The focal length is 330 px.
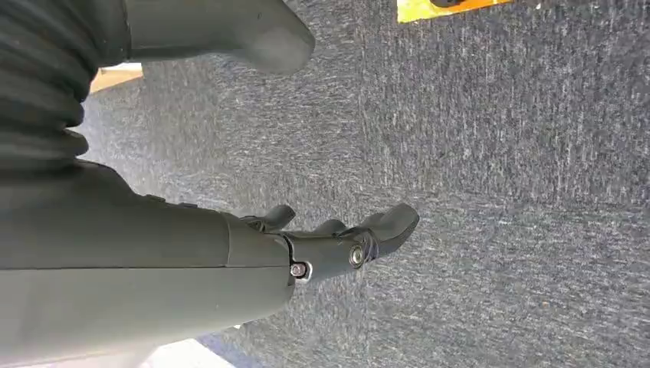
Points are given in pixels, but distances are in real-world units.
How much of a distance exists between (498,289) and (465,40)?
0.403m

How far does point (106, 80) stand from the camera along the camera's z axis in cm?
123.2

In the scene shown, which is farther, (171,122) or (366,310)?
(171,122)

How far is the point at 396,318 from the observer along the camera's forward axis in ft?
2.266

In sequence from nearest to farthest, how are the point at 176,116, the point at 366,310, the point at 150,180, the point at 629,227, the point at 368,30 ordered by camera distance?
the point at 629,227 < the point at 368,30 < the point at 366,310 < the point at 176,116 < the point at 150,180

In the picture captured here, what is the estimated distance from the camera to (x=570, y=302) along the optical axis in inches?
19.37

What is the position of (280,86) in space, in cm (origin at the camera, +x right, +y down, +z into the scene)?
(-9.9, -22.2, 73.5)

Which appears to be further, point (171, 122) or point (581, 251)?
point (171, 122)

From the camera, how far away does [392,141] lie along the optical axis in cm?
60.2

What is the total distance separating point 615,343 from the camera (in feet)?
1.546

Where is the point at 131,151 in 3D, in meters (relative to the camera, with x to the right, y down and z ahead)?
(-0.758, -0.137, 1.287)

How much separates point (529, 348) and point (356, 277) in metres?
0.335

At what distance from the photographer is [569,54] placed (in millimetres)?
423

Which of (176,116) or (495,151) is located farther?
(176,116)

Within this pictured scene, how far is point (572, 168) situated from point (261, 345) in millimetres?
935

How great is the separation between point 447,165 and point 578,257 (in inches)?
8.87

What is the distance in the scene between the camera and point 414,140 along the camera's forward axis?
0.577m

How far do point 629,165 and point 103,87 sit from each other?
5.174 feet

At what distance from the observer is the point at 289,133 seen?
75.2 centimetres

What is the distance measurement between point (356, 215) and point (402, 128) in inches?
8.12

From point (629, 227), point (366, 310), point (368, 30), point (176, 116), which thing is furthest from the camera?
point (176, 116)

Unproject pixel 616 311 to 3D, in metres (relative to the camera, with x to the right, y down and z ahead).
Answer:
(0.409, 0.176, 0.462)

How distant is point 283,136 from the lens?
0.765 metres
